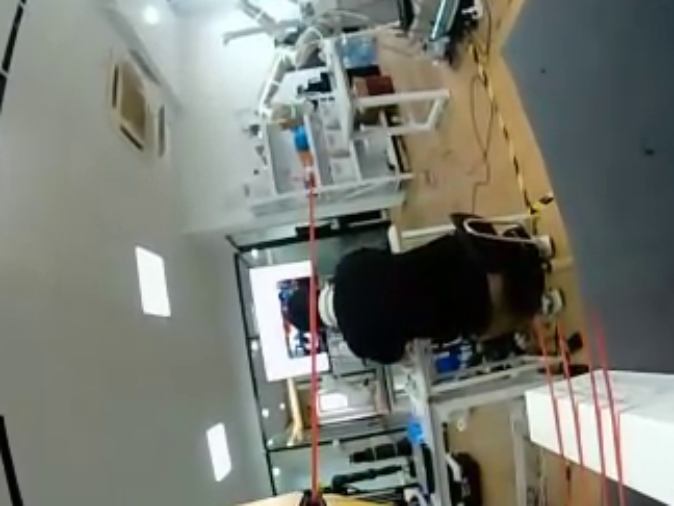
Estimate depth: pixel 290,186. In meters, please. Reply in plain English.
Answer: Pixel 290,186 sits 4.70 m from the camera.
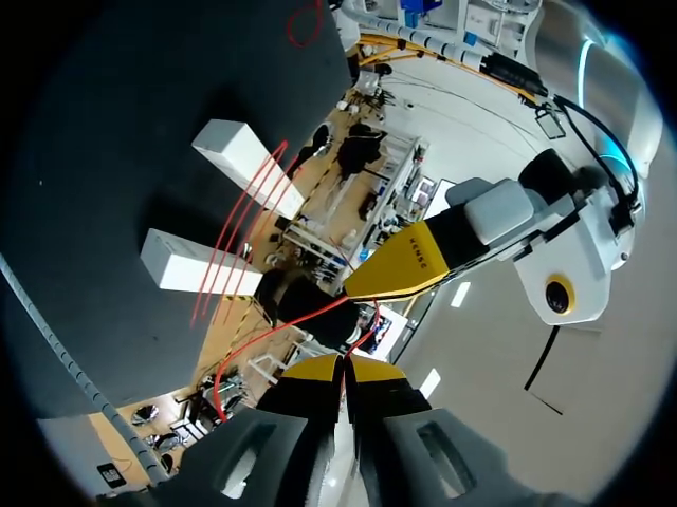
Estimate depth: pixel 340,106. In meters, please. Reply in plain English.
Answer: Pixel 340,106 sits 1.66 m from the camera.
